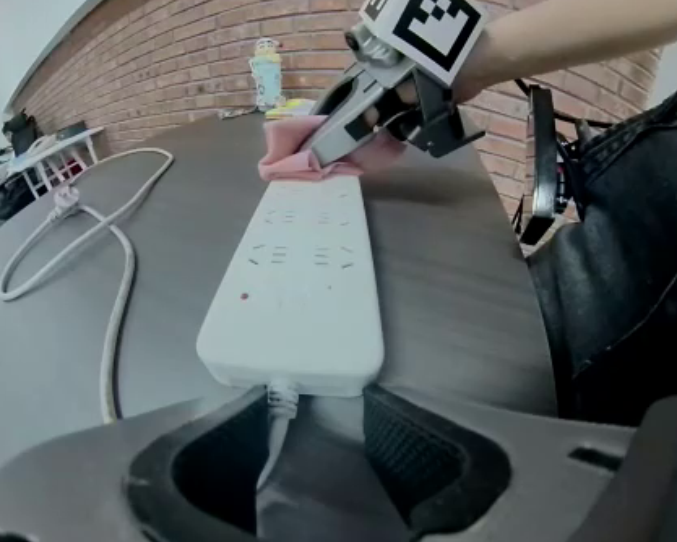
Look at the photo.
Find the distance between the power strip near (294, 283) and the camera.
[a] 868 mm
[b] 240 mm
[c] 126 mm
[d] 457 mm
-> c
Check whether point (369, 362) lies at a greater depth than point (218, 57).
[a] Yes
[b] No
-> b
Now find how far point (325, 182) is from the power strip near (294, 283).
[a] 126 mm
[b] 233 mm
-> a
Estimate the camera's range to point (351, 94).
[a] 181 mm
[b] 90 mm
-> a
